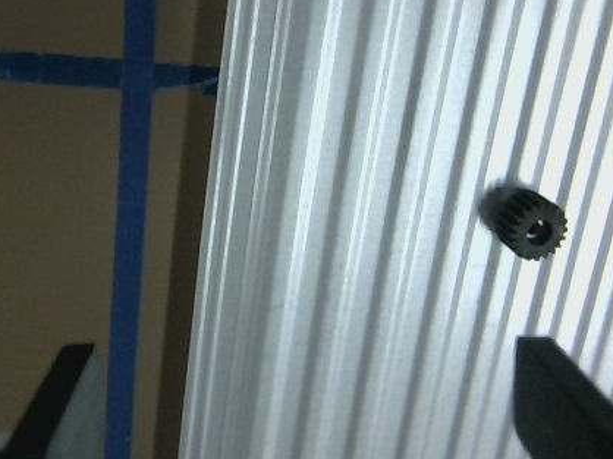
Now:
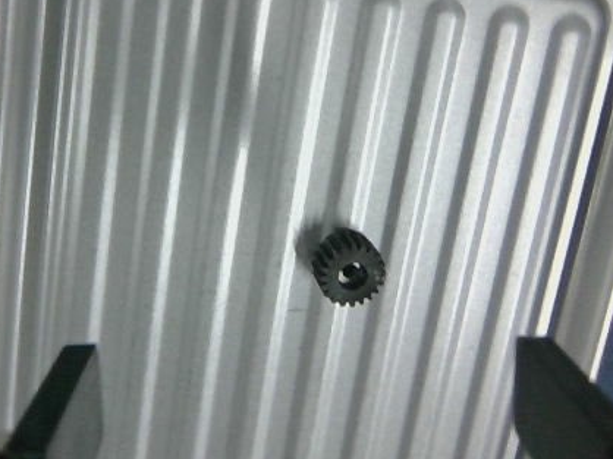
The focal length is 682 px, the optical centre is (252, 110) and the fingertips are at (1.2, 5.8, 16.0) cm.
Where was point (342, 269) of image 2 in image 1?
[530, 226]
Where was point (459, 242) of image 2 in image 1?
out of view
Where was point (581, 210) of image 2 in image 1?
out of view
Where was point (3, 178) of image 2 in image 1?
[224, 152]
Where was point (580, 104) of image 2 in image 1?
out of view
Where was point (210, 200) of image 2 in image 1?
[403, 167]
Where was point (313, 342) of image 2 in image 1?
[490, 295]
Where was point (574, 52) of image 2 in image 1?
out of view
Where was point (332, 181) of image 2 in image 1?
[515, 146]
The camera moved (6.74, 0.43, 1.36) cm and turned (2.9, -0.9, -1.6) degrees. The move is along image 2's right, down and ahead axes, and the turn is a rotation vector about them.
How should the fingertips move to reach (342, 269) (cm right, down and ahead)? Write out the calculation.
Match in image 1: (530, 226)
Lens distortion: small
Without the rotation = (530, 226) rotated by (-2.9, 0.9, 1.6) degrees = (542, 271)
Parallax in x = 542 - 342 = 200 px
Pixels from centre = 542 - 252 = 290 px
Depth = (focal length × move right - pixels from centre × move ahead) / parallax = (682 × 6.74 - 290 × 1.36) / 200 = (4596.68 - 394.4) / 200 = 4202.28 / 200 = 21.0 cm
Right of the camera = (x - centre x) × depth / focal length = (342 - 252) × 21.0 / 682 = 2.8 cm
Down from the camera = (y - centre y) × depth / focal length = (269 - 110) × 21.0 / 682 = 4.9 cm
From the fingertips = (right, down, depth) - fingertips = (2.8, 4.9, 21.0) - (1.2, 5.8, 16.0) = (1.6, -0.9, 5.0) cm
Between the fingers? no
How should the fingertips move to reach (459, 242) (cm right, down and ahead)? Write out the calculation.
Match in image 1: out of view, so can't triangulate
Depth by eye ≈ 22.3 cm
Right of the camera = (x - centre x) × depth / focal length = (459 - 252) × 22.3 / 682 = 6.8 cm
Down from the camera = (y - centre y) × depth / focal length = (242 - 110) × 22.3 / 682 = 4.3 cm
From the fingertips = (right, down, depth) - fingertips = (6.8, 4.3, 22.3) - (1.2, 5.8, 16.0) = (5.6, -1.5, 6.3) cm
Between the fingers? no
